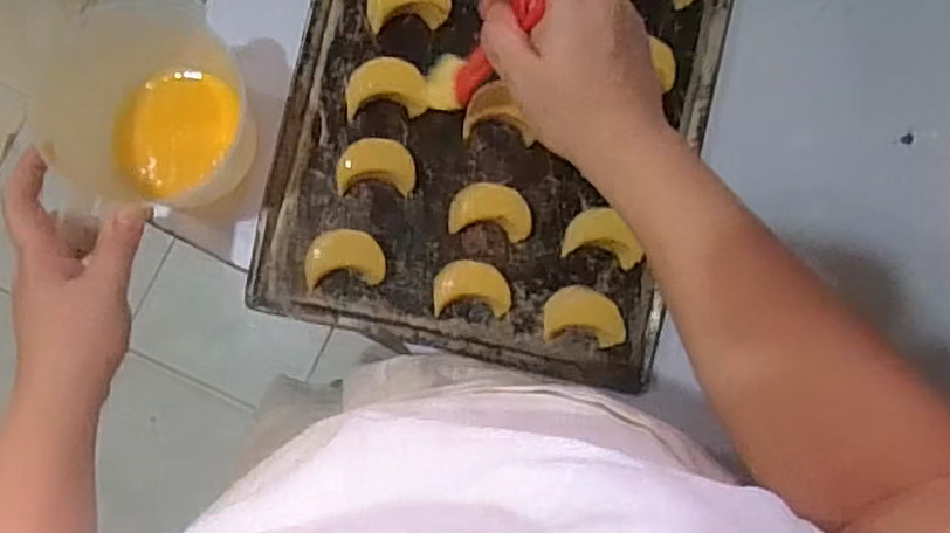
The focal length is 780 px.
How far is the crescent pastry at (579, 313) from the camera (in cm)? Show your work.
Endpoints: (542, 319), (623, 319)
Actual size ≈ 6.5 cm
Size in pixels = 623 − 542 = 81 px
Distance = focal length × actual size / size in pixels = 780 × 6.5 / 81 = 62.6 cm
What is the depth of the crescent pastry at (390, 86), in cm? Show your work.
Endpoints: (346, 88), (426, 88)
Actual size ≈ 6.3 cm
Size in pixels = 426 − 346 = 80 px
Distance = focal length × actual size / size in pixels = 780 × 6.3 / 80 = 61.4 cm
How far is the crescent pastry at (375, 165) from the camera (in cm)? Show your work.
Endpoints: (335, 167), (415, 167)
Actual size ≈ 6.2 cm
Size in pixels = 415 − 335 = 80 px
Distance = focal length × actual size / size in pixels = 780 × 6.2 / 80 = 60.5 cm
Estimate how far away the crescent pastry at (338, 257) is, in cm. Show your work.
Endpoints: (304, 260), (385, 260)
Actual size ≈ 6.3 cm
Size in pixels = 385 − 304 = 81 px
Distance = focal length × actual size / size in pixels = 780 × 6.3 / 81 = 60.7 cm
